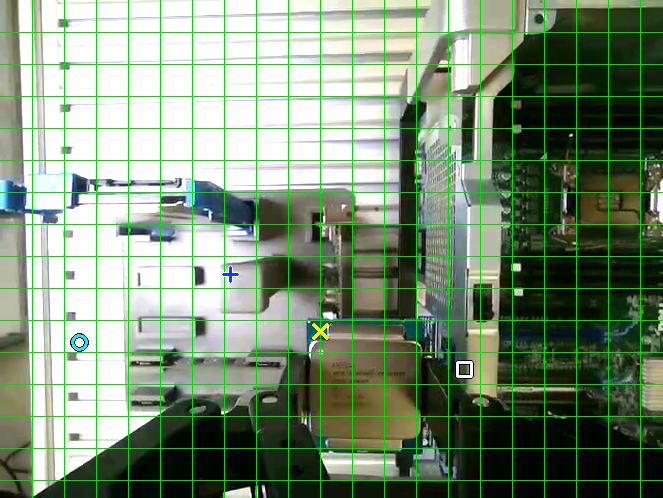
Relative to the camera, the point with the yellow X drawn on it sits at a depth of 15 cm.
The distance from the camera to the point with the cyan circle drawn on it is 39 cm.
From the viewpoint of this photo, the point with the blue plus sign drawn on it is 24 cm away.
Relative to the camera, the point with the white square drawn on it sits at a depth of 21 cm.
